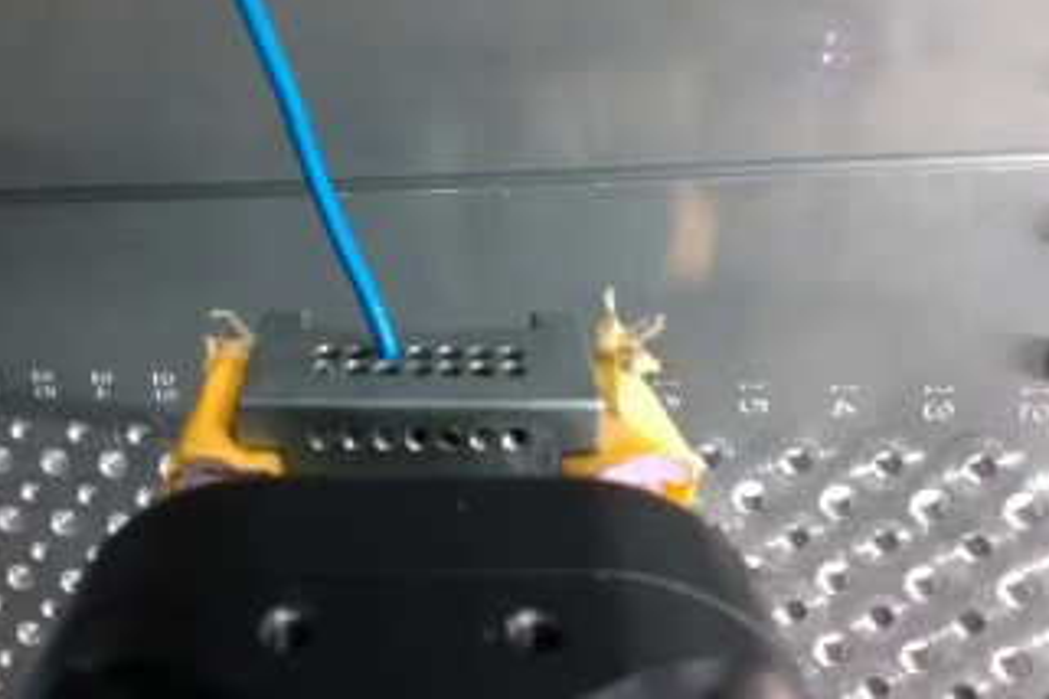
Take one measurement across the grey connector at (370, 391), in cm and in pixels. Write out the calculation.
True size ≈ 4.3 cm
Opposite edges: (243, 391), (596, 391)
Size in pixels = 596 − 243 = 353 px
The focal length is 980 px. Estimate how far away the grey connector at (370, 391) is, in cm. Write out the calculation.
Distance from the camera = focal length × true size ÷ size in pixels = 980 × 4.3 ÷ 353 = 11.9 cm
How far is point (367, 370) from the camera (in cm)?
12.3
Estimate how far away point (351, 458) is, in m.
0.120
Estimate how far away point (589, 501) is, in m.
0.084
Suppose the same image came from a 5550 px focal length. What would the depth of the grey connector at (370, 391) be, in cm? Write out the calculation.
Distance from the camera = focal length × true size ÷ size in pixels = 5550 × 4.3 ÷ 353 = 67.6 cm
